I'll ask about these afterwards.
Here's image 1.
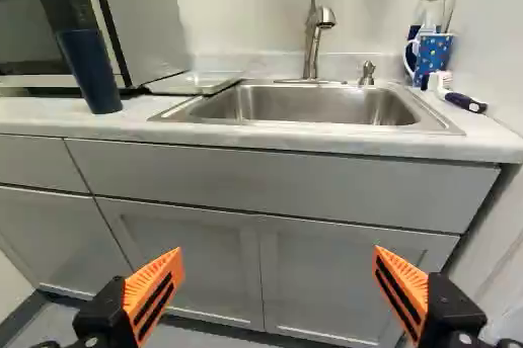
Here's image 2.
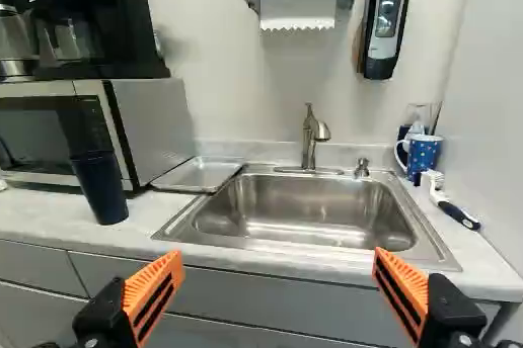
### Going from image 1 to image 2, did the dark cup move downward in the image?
Yes

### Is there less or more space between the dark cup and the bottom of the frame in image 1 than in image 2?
More

